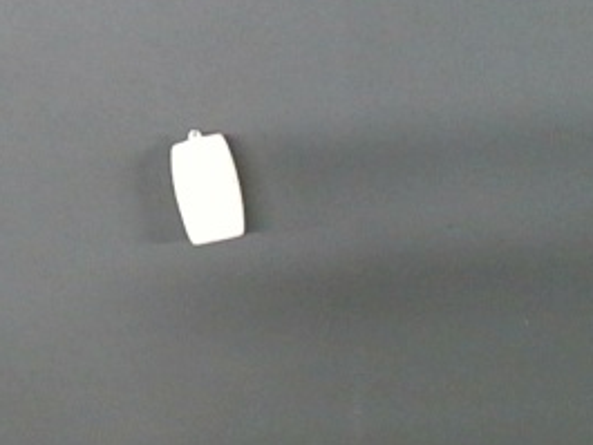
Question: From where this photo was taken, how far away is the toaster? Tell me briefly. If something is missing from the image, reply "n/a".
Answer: n/a

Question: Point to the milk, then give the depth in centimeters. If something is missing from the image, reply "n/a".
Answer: n/a

